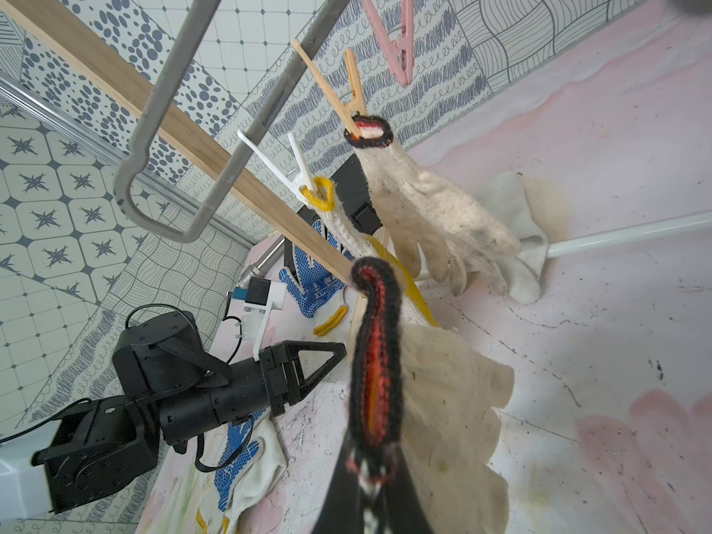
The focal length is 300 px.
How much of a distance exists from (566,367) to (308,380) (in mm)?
266

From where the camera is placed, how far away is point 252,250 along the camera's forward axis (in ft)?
3.12

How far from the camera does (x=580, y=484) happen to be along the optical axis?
212mm

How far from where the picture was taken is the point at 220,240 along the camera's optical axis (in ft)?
3.15

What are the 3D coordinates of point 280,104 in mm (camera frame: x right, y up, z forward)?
(-56, 113, 222)

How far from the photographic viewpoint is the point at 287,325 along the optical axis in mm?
590

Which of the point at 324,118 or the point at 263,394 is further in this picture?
the point at 324,118

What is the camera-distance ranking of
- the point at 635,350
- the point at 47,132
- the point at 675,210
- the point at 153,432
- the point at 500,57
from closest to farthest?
the point at 635,350
the point at 675,210
the point at 153,432
the point at 500,57
the point at 47,132

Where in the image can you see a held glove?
(446,397)

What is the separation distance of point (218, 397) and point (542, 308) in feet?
1.12

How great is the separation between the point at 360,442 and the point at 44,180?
959 millimetres

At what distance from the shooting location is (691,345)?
8.02 inches

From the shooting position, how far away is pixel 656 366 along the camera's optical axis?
212 millimetres

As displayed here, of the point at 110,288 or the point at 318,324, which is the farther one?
the point at 110,288

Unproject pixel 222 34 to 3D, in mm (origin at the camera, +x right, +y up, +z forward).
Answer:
(-235, 381, 524)

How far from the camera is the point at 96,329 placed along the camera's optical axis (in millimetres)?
687

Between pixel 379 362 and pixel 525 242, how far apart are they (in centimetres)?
28.0

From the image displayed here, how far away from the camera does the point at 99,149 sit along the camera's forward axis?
29.97 inches
